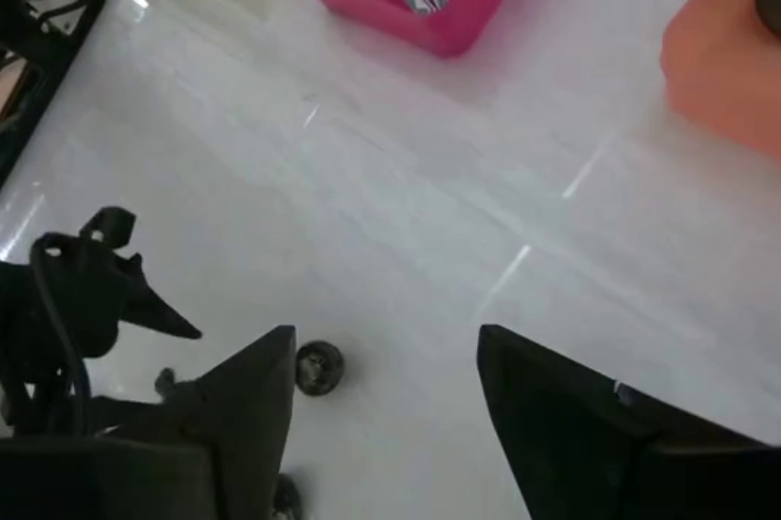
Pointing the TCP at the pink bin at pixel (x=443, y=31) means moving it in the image up.
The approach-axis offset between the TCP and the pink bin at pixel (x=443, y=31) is 27.9 cm.
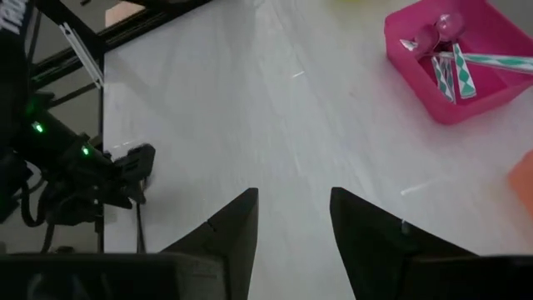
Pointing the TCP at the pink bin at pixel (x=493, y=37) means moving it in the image up.
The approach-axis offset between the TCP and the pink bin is 31.5 cm.
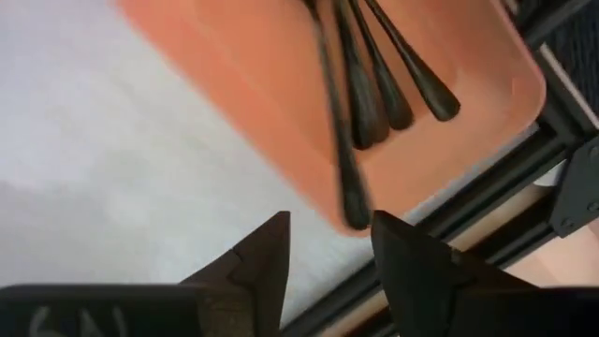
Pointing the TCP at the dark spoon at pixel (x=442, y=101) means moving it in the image up.
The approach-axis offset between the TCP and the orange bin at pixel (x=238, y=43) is 11.5 cm.
